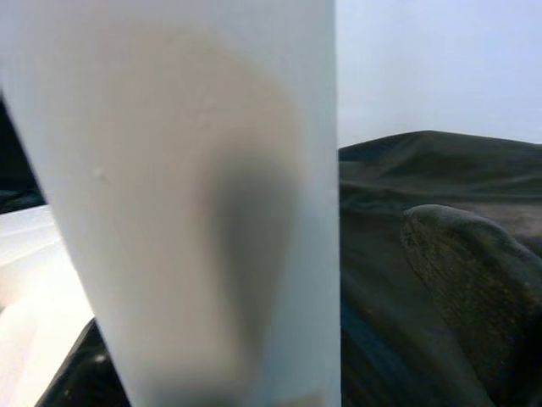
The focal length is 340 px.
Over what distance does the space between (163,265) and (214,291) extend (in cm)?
1.1

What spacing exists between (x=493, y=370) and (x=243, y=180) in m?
0.06

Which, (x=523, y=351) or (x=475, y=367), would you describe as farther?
(x=475, y=367)

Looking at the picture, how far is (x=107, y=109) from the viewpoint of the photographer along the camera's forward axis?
0.06 m

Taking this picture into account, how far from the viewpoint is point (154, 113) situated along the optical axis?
57 millimetres

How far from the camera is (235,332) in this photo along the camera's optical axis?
62 millimetres

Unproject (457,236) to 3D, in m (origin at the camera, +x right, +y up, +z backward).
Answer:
(0.038, -0.008, -0.069)

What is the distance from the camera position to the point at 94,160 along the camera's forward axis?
0.07 m

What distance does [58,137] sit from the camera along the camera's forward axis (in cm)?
7.7

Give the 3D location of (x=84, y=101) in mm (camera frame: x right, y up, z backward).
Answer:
(-34, 18, -63)

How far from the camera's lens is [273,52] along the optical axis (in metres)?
0.07

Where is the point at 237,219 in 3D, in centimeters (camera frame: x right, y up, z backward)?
(-0.6, -0.3, -6.1)

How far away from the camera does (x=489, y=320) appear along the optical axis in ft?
0.23

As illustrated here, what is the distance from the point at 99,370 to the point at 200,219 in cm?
3.3

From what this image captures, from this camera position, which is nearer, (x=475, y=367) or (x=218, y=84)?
(x=218, y=84)

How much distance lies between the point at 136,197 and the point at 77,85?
0.075ft

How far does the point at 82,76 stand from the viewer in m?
0.06

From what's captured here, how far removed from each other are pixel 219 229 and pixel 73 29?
4.8 centimetres

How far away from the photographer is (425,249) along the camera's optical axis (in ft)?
0.24

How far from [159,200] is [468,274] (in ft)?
0.20
